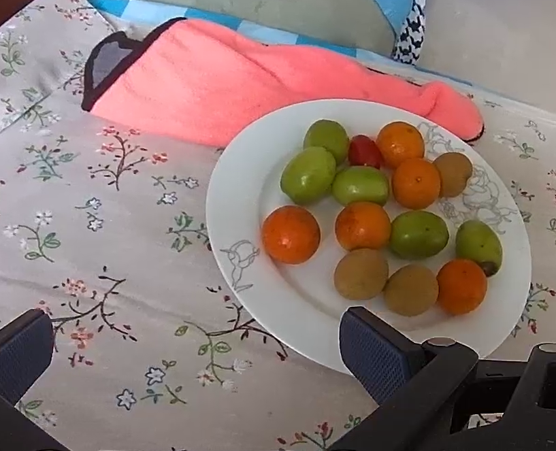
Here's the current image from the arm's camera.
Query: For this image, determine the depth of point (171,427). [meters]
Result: ~0.224 m
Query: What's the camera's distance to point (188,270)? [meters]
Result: ~0.275 m
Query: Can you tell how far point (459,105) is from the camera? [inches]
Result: ~14.5 in
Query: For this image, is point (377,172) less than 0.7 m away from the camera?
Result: yes
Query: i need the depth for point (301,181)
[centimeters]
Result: ~29.2 cm
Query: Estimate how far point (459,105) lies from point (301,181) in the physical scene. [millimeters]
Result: ~163 mm
